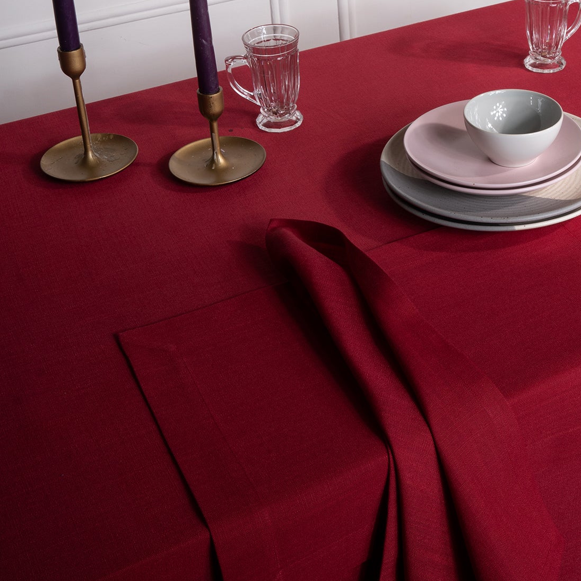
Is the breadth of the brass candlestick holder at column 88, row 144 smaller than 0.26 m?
Yes
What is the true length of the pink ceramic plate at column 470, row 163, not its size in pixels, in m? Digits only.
0.20
